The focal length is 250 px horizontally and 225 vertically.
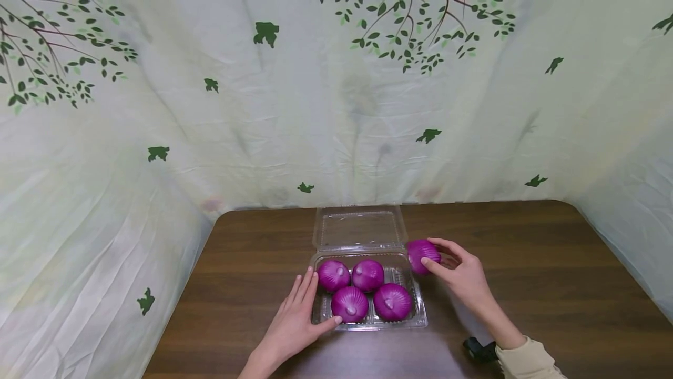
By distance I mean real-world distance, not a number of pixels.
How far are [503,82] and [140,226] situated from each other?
0.754 m

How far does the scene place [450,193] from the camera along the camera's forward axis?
69.1cm

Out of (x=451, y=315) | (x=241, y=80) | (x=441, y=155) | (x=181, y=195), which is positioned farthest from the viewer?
(x=181, y=195)

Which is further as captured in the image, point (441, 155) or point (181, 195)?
point (181, 195)

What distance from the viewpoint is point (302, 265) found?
0.609 metres

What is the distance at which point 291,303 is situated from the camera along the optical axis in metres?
0.494

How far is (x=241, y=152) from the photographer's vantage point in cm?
58.5

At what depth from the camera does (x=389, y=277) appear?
57.5cm

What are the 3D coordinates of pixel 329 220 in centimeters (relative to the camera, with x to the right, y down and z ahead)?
(-4.7, 9.5, 70.0)

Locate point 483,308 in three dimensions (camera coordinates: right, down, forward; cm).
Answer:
(21.3, 20.6, 39.1)

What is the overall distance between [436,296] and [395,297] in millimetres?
109

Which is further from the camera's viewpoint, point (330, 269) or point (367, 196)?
point (367, 196)

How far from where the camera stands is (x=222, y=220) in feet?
2.423

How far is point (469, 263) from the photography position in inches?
16.75

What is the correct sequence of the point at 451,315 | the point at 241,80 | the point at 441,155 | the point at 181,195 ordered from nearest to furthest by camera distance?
the point at 241,80
the point at 451,315
the point at 441,155
the point at 181,195

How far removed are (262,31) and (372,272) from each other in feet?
1.702

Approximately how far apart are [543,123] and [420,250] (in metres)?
0.385

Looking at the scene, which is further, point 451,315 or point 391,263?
point 391,263

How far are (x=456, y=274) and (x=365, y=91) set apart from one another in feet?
1.283

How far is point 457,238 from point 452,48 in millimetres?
480

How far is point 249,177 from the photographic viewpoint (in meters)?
0.659

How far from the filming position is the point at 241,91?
47.2 centimetres

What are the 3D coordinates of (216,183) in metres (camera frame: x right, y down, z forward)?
(-0.351, -0.017, 0.683)
